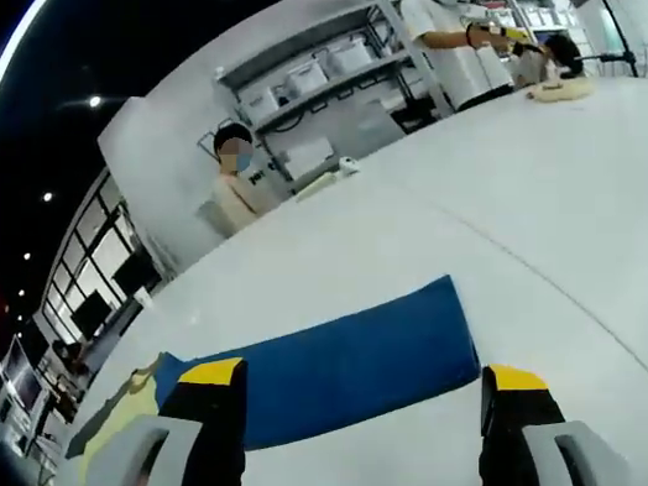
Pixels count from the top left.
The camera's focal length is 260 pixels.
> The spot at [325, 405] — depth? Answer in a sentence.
I'd say 0.15 meters.
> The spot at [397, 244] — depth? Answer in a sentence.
I'd say 0.28 meters.
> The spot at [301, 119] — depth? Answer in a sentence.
I'd say 2.40 meters.
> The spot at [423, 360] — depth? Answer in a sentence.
I'd say 0.14 meters.
